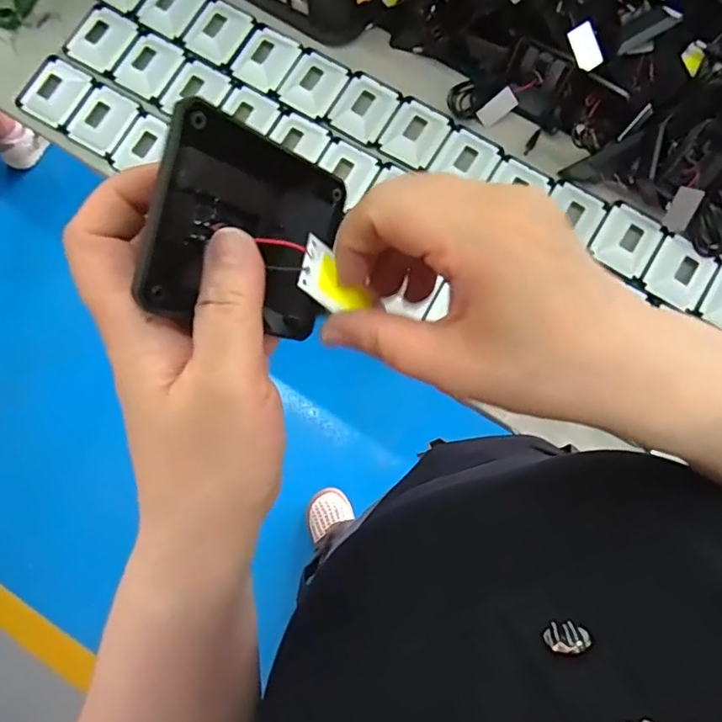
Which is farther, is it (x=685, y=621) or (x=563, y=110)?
(x=563, y=110)

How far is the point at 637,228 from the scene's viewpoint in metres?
0.63

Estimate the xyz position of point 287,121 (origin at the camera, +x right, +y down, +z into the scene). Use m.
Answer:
(-0.088, -0.286, 0.657)

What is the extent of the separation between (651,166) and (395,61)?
1.062ft

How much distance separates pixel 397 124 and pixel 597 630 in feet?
1.98

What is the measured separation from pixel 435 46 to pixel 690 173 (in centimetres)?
33.3

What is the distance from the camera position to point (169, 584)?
17.9cm

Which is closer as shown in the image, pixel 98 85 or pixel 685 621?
pixel 685 621

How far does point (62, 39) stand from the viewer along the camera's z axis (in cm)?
68.6

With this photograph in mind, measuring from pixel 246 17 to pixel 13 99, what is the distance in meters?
0.30

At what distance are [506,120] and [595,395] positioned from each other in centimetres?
58.9

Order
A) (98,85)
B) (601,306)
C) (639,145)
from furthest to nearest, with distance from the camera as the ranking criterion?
1. (98,85)
2. (639,145)
3. (601,306)

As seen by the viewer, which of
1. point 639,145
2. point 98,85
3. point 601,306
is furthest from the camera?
point 98,85

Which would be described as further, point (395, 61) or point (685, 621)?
point (395, 61)

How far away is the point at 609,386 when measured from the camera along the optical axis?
18.3 centimetres

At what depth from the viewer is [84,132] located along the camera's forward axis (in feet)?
2.16

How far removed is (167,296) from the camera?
167mm

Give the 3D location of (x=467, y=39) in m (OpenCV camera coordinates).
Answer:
(0.126, -0.381, 0.650)

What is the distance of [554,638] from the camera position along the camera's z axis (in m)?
0.18

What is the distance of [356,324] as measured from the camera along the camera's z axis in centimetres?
20.6

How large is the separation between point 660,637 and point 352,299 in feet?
0.51

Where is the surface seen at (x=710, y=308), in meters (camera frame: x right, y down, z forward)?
(0.396, -0.060, 0.623)

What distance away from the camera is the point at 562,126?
0.65 m
